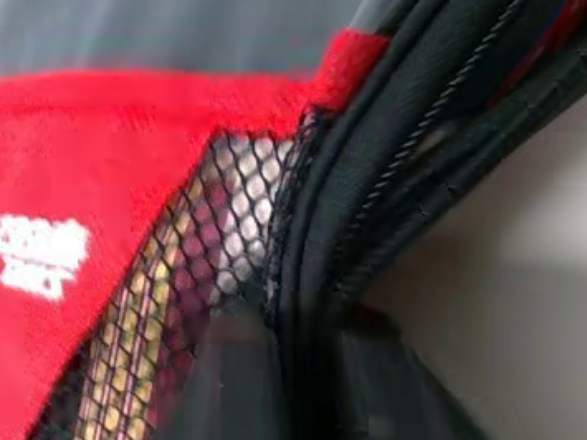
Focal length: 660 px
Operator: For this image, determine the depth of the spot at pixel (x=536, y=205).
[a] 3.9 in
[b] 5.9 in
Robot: a
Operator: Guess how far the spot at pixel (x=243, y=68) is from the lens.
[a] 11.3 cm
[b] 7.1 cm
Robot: a
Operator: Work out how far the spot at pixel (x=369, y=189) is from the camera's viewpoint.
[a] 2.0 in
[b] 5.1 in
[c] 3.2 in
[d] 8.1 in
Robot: c
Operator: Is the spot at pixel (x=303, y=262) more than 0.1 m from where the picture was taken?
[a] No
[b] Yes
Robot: a
